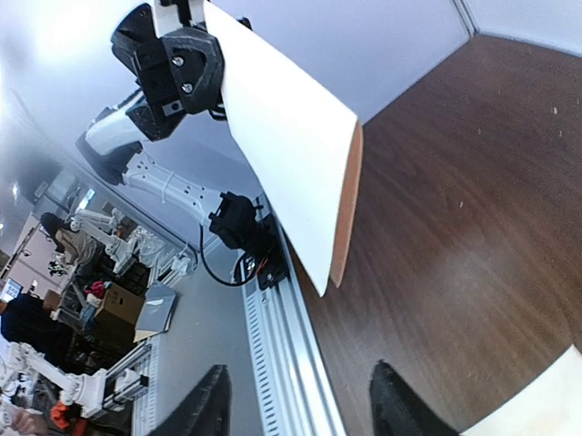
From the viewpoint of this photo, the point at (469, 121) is 0.477 m away.
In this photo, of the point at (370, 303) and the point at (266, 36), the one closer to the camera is the point at (370, 303).
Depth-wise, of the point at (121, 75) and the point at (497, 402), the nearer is the point at (497, 402).
